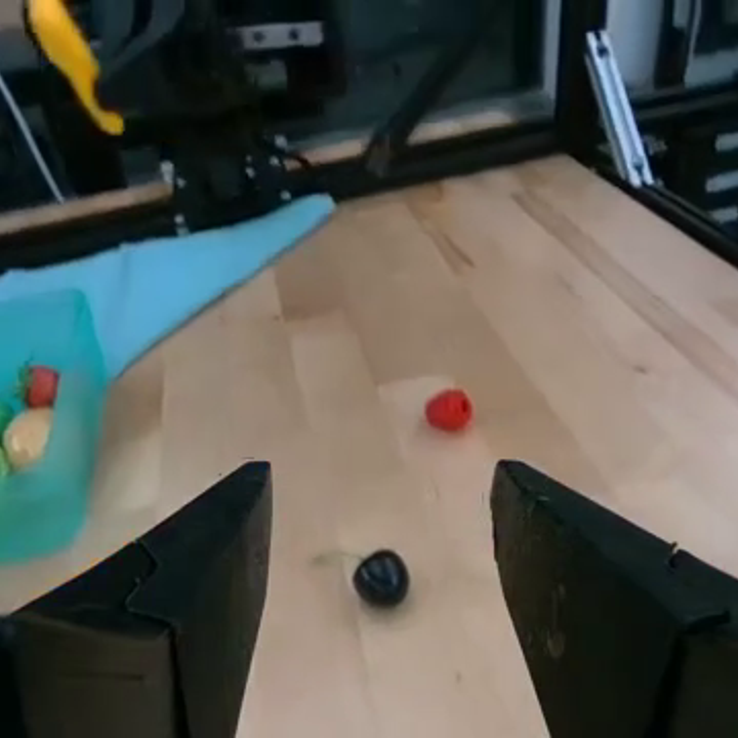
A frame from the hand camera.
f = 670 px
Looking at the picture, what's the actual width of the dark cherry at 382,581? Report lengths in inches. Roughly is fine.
around 1 in

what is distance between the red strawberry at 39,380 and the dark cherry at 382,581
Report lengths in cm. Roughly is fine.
around 27 cm

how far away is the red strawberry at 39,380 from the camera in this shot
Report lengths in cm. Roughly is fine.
around 43 cm

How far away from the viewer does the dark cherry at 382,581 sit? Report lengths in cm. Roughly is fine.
around 29 cm

